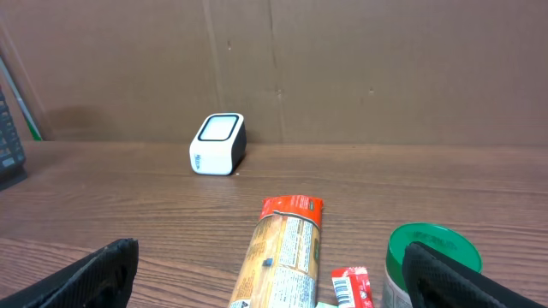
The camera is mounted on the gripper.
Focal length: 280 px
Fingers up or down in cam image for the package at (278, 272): down
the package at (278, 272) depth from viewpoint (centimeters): 27.4
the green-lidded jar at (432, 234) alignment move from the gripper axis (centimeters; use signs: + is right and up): [13.5, -8.8]
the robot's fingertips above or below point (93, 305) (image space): above
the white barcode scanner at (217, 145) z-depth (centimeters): 52.5
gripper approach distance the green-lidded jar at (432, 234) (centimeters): 11.2
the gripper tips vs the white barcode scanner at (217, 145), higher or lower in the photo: lower
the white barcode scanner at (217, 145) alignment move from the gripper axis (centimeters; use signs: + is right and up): [-10.4, -13.5]
